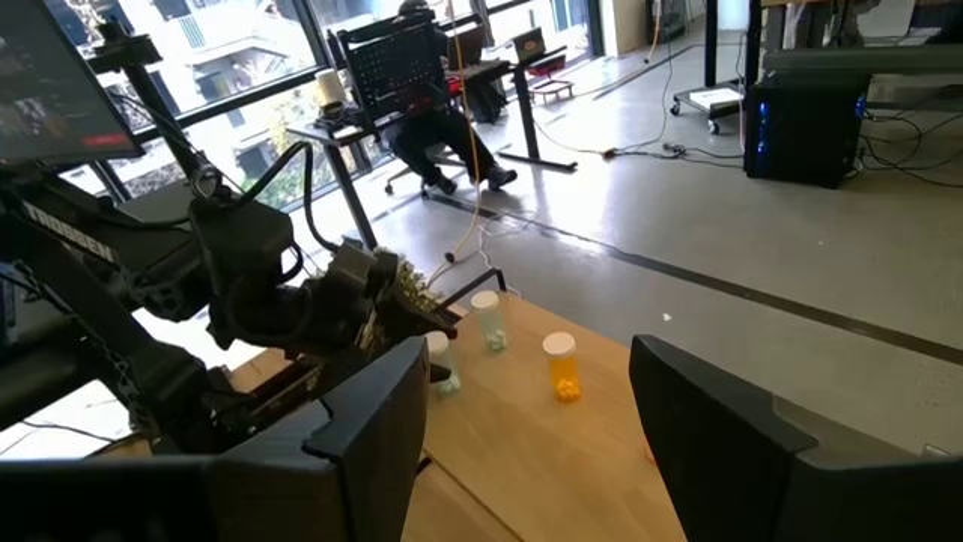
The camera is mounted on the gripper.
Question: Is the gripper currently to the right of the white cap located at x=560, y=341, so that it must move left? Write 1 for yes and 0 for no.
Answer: 0

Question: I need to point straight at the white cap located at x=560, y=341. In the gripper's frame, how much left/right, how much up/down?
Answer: The gripper should go 1.8 in to the right and 5.5 in down.

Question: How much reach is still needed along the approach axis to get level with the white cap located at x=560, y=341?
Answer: Roughly 10.3 in ahead of the tips.

